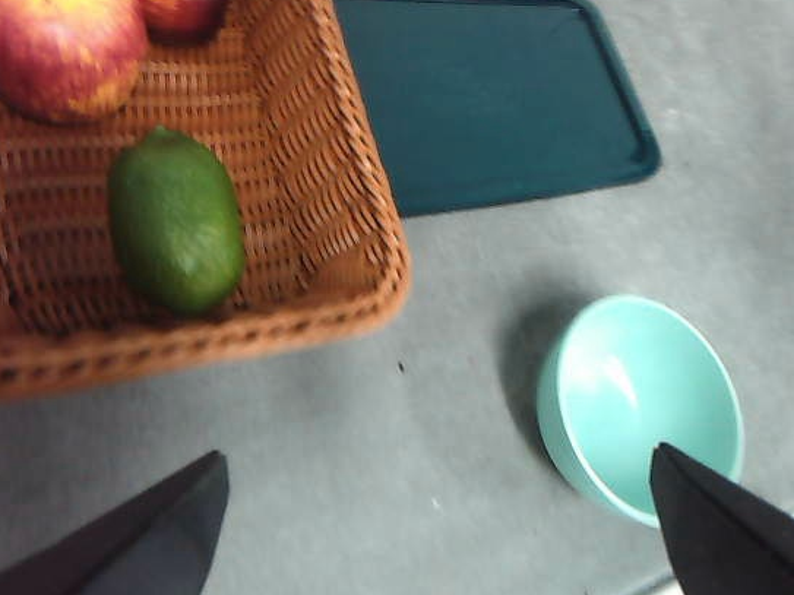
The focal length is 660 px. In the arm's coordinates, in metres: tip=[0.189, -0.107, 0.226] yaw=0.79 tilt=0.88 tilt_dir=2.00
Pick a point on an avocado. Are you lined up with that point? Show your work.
Avocado: at (177, 218)
Spot straight below the gripper: (264, 559)
Gap right in the picture ≈ -0.058 m
Gap up in the picture ≈ 0.121 m
Picture right, in the arm's axes = (cos(yaw), sin(yaw)) = (cos(0.79), sin(0.79)) = (0.704, 0.710)
Picture up, in the arm's axes = (-sin(yaw), cos(yaw)) = (-0.710, 0.704)
Move = gap right × picture right + gap up × picture up = -0.058 × (0.704, 0.710) + 0.121 × (-0.710, 0.704) = (-0.127, 0.044) m
Target = tip + move = (0.189, -0.107) + (-0.127, 0.044) = (0.062, -0.063) m
Distance to move = √((-0.127)² + 0.044²) = 0.134 m
Lined up (within 0.02 m)? 0.134 ≥ 0.02, so no
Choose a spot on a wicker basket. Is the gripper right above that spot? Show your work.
Wicker basket: at (335, 174)
Spot straight below the gripper: (264, 559)
Gap right in the picture ≈ 0.006 m
Gap up in the picture ≈ 0.174 m
Picture right, in the arm's axes = (cos(yaw), sin(yaw)) = (cos(0.79), sin(0.79)) = (0.704, 0.710)
Picture up, in the arm's axes = (-sin(yaw), cos(yaw)) = (-0.710, 0.704)
Move = gap right × picture right + gap up × picture up = 0.006 × (0.704, 0.710) + 0.174 × (-0.710, 0.704) = (-0.119, 0.127) m
Target = tip + move = (0.189, -0.107) + (-0.119, 0.127) = (0.070, 0.020) m
Distance to move = √((-0.119)² + 0.127²) = 0.174 m
Lined up (within 0.02 m)? 0.174 ≥ 0.02, so no
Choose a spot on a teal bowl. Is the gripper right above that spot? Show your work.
Teal bowl: at (641, 404)
Spot straight below the gripper: (264, 559)
Gap right in the picture ≈ 0.221 m
Gap up in the picture ≈ 0.097 m
Picture right, in the arm's axes = (cos(yaw), sin(yaw)) = (cos(0.79), sin(0.79)) = (0.704, 0.710)
Picture up, in the arm's axes = (-sin(yaw), cos(yaw)) = (-0.710, 0.704)
Move = gap right × picture right + gap up × picture up = 0.221 × (0.704, 0.710) + 0.097 × (-0.710, 0.704) = (0.087, 0.225) m
Target = tip + move = (0.189, -0.107) + (0.087, 0.225) = (0.276, 0.118) m
Distance to move = √(0.087² + 0.225²) = 0.241 m
Lined up (within 0.02 m)? 0.241 ≥ 0.02, so no
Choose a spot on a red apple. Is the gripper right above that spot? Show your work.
Red apple: at (51, 31)
Spot straight below the gripper: (264, 559)
Gap right in the picture ≈ -0.116 m
Gap up in the picture ≈ 0.185 m
Picture right, in the arm's axes = (cos(yaw), sin(yaw)) = (cos(0.79), sin(0.79)) = (0.704, 0.710)
Picture up, in the arm's axes = (-sin(yaw), cos(yaw)) = (-0.710, 0.704)
Move = gap right × picture right + gap up × picture up = -0.116 × (0.704, 0.710) + 0.185 × (-0.710, 0.704) = (-0.213, 0.048) m
Target = tip + move = (0.189, -0.107) + (-0.213, 0.048) = (-0.024, -0.059) m
Distance to move = √((-0.213)² + 0.048²) = 0.218 m
Lined up (within 0.02 m)? 0.218 ≥ 0.02, so no
